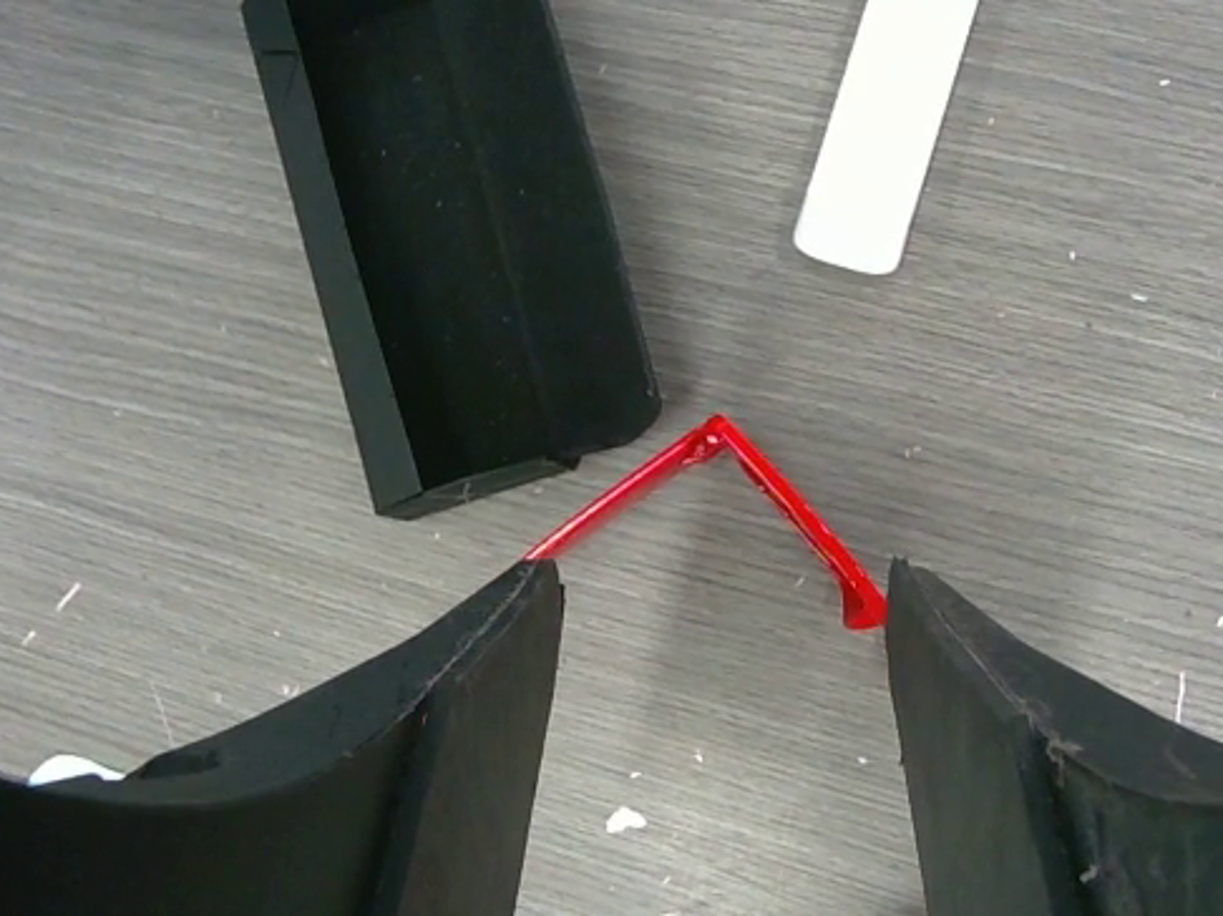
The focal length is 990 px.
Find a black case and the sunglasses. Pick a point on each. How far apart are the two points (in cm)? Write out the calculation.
Black case: at (446, 207), depth ≈ 29.4 cm
Sunglasses: at (786, 514), depth ≈ 27.4 cm
Gap in the image plane ≈ 13.5 cm
Depth gap = 29.4 − 27.4 = 2.0 cm
Total distance = √(gap in the image plane² + depth gap²) = √(13.5² + 2.0²) = 13.6 cm
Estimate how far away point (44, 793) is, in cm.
4.2
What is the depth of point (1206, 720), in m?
0.260
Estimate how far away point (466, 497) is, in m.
0.278
